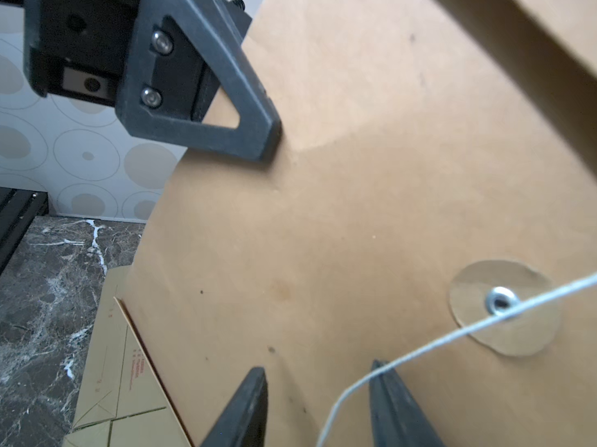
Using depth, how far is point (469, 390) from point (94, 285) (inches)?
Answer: Looks like 21.9 in.
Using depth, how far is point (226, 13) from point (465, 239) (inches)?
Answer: Looks like 4.7 in.
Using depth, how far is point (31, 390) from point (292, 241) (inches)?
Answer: Looks like 16.9 in.
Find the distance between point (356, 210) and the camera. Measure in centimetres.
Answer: Estimated at 8.5 cm.
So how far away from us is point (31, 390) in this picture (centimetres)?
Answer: 34.8 cm or so.
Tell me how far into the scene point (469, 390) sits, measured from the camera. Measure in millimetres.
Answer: It's roughly 71 mm from the lens.
